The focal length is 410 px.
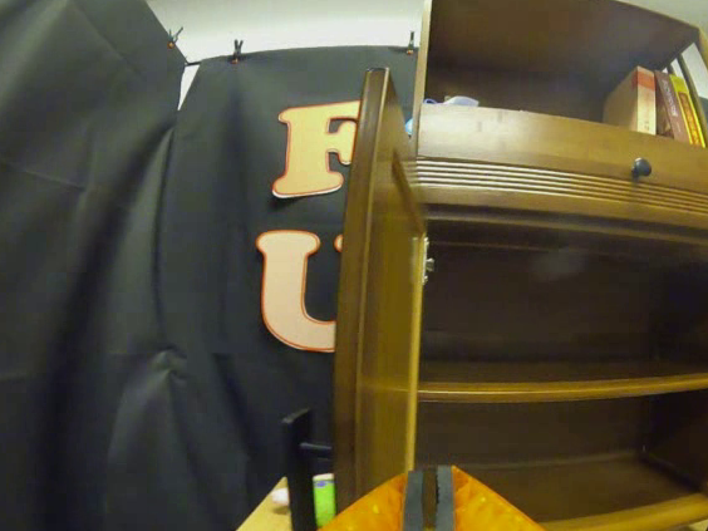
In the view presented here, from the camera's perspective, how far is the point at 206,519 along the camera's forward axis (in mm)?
798

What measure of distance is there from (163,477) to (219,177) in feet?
2.844

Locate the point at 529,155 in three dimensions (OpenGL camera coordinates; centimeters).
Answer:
(20.0, 15.2, -42.5)

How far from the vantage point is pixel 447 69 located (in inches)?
35.64

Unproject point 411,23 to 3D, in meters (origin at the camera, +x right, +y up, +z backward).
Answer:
(0.153, 0.975, -1.171)

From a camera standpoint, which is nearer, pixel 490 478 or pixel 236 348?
pixel 490 478

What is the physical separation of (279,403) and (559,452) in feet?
2.243

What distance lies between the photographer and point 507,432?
712mm

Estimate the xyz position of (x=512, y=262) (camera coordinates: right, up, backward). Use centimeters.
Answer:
(30.9, 0.8, -74.1)

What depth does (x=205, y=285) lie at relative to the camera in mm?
980

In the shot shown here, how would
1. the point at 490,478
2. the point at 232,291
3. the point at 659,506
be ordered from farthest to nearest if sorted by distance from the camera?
the point at 232,291 → the point at 490,478 → the point at 659,506

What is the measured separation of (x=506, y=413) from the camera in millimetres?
718

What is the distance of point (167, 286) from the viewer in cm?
92.5

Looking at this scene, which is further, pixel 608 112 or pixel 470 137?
pixel 608 112

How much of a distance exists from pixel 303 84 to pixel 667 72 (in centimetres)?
100.8

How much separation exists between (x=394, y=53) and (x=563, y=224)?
3.242 feet

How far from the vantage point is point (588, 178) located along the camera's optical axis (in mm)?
410

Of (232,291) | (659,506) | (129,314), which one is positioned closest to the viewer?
(659,506)

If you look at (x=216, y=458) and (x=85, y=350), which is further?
(x=216, y=458)

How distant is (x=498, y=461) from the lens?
2.310ft

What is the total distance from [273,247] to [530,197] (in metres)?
0.699

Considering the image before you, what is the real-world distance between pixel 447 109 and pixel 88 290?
757 millimetres

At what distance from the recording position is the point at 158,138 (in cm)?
96.7
